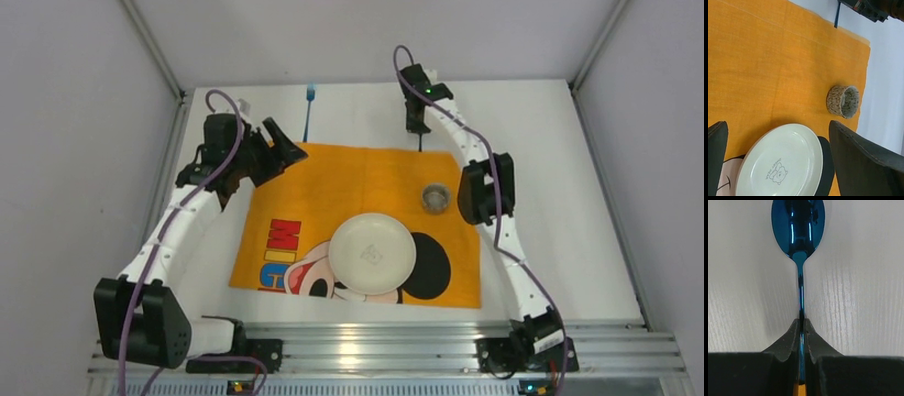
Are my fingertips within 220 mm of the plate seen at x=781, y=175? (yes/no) No
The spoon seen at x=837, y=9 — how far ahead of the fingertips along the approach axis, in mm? 363 mm
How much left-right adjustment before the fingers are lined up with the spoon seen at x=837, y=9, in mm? Right by 128 mm
